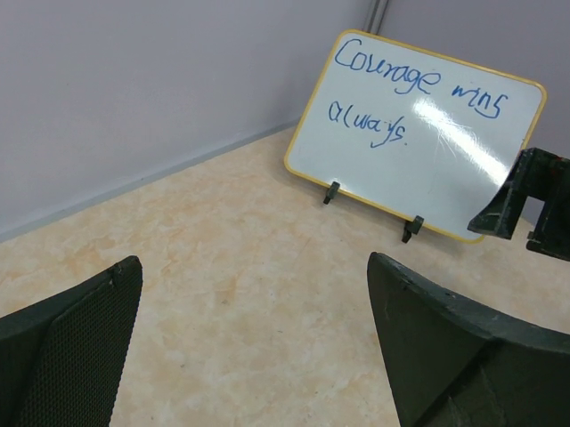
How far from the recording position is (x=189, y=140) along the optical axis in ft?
2.311

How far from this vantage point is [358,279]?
583 millimetres

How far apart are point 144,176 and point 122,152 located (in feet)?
0.211

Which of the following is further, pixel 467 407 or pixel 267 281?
pixel 267 281

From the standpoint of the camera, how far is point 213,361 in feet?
1.496

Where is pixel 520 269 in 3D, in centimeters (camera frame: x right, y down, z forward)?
(38.3, 9.1, 65.5)

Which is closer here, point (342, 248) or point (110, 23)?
point (110, 23)

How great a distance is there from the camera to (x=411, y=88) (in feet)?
2.187

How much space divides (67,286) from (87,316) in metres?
0.464

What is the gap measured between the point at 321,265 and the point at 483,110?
36.3 cm

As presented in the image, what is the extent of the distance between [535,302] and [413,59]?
1.425ft

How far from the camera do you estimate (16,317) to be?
3.23 inches

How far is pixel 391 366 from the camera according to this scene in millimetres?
125

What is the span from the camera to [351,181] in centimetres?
66.9

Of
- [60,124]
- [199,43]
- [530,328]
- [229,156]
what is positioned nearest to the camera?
[530,328]

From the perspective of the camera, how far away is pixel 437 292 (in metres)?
0.106

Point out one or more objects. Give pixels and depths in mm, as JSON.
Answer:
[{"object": "whiteboard", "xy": [414, 133], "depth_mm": 659}]

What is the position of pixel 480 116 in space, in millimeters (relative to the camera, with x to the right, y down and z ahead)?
(313, -157, 642)
